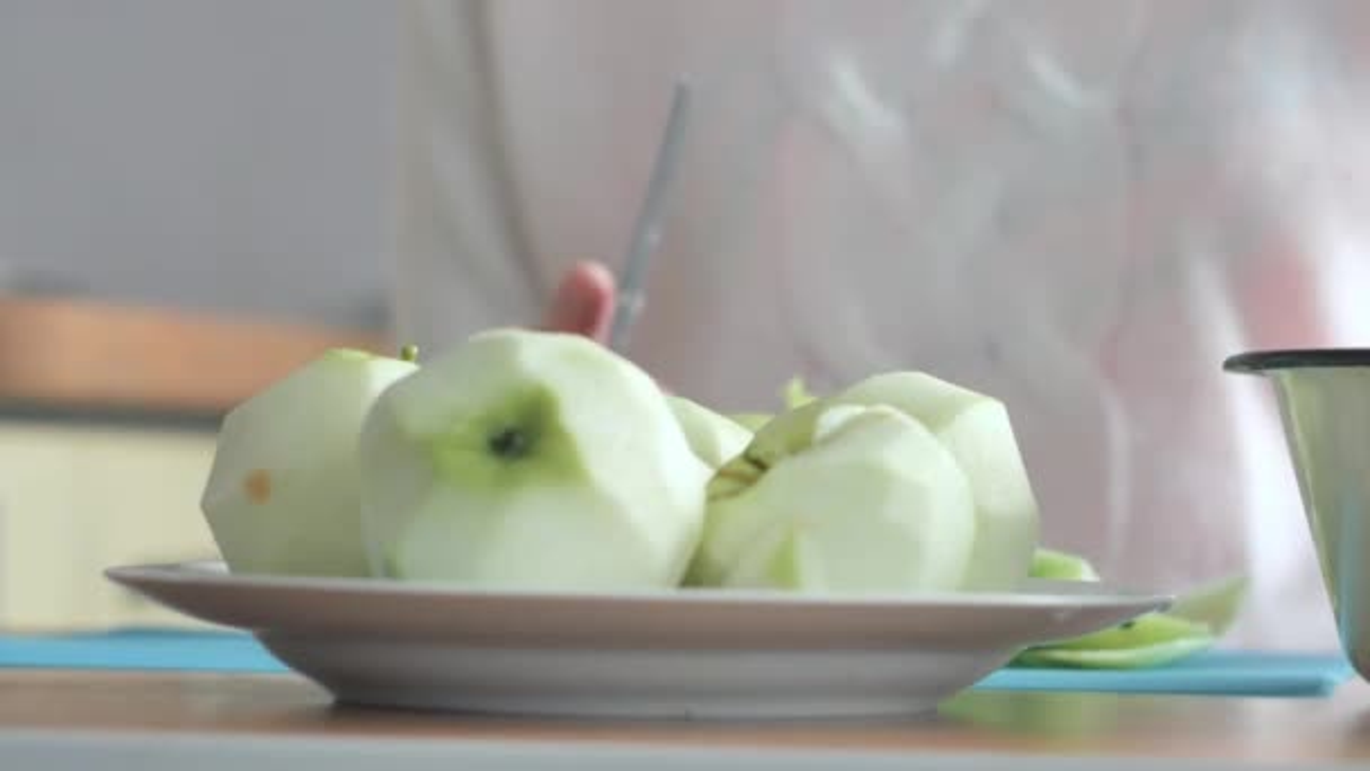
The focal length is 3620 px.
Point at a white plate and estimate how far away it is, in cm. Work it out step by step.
Pixel: (638, 643)
Edge pixels: (107, 571), (1161, 607)
Size in pixels = sqrt((1161 - 107)^2 + (607 - 571)^2) = 1055 px
Actual size: about 23.6 cm
Depth = focal length * actual size / size in pixels = 3620 * 23.6 / 1055 = 81.0 cm
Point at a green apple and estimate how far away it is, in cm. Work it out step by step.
Pixel: (528, 470)
Edge pixels: (361, 456), (704, 483)
Size in pixels = sqrt((704 - 361)^2 + (483 - 456)^2) = 344 px
Actual size: about 7.6 cm
Depth = focal length * actual size / size in pixels = 3620 * 7.6 / 344 = 80.0 cm
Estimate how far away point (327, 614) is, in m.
0.800
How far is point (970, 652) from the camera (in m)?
0.839
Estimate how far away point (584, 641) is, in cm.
79.8
